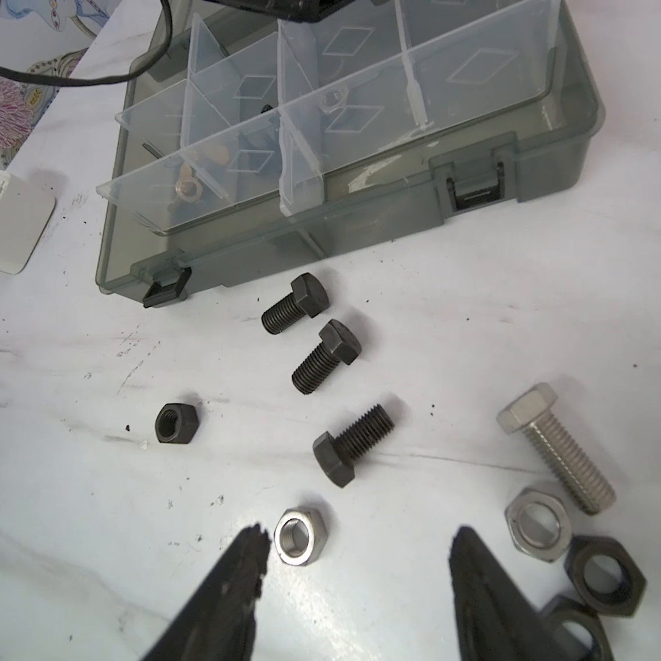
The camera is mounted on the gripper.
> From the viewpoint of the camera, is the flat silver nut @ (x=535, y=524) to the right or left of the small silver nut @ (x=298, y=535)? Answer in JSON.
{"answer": "right"}
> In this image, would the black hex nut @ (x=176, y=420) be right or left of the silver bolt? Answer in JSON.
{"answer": "left"}
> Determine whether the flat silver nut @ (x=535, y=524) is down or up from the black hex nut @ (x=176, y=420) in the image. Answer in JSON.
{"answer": "down"}
